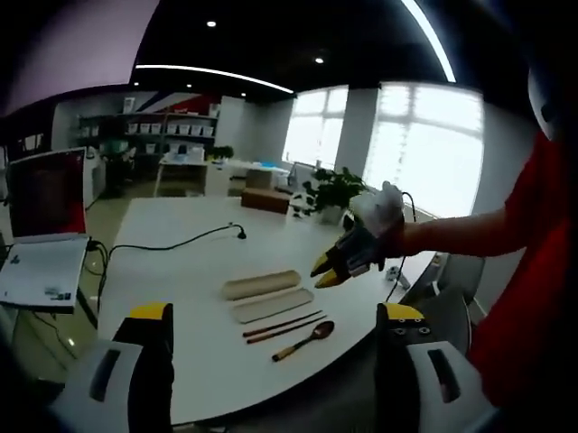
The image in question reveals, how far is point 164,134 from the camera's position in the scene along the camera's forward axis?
14.036 feet

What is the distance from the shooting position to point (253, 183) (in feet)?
13.077

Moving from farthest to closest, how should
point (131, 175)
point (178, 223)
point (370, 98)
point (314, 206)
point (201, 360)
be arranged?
1. point (131, 175)
2. point (370, 98)
3. point (314, 206)
4. point (178, 223)
5. point (201, 360)

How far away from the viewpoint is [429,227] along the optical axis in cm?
25.4

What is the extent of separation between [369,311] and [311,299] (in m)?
0.193

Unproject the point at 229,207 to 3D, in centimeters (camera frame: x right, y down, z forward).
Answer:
(-31.9, -7.1, 111.7)

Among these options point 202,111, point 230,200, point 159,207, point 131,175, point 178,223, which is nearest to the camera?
point 178,223

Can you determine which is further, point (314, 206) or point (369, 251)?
point (314, 206)

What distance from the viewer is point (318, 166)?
3699 mm

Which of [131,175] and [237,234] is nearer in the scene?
[237,234]

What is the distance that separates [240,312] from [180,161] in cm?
305.7

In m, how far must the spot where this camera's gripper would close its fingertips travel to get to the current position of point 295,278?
0.468

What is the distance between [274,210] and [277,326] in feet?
2.759

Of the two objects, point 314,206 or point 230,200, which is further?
point 230,200

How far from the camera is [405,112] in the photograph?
2.062 m

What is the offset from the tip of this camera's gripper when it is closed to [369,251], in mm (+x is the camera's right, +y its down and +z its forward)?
(137, 0, 146)

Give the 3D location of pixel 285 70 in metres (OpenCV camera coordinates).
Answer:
(0.069, -3.464, 3.485)

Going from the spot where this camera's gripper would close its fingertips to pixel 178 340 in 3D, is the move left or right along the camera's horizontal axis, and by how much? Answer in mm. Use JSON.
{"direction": "left", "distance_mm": 215}

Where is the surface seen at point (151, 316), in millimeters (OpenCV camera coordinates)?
(-71, 53, 75)

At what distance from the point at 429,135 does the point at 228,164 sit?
316.4 cm

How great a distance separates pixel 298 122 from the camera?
4.276 m

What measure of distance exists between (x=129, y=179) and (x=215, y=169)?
2851 mm

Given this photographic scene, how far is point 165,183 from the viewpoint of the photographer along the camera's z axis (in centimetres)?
385.7

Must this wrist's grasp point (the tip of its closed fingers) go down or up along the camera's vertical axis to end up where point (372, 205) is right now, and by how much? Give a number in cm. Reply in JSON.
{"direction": "up", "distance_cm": 6.9}

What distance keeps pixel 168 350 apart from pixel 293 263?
25.20 inches

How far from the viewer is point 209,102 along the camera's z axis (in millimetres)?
4738

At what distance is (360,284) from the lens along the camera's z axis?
2.049 feet
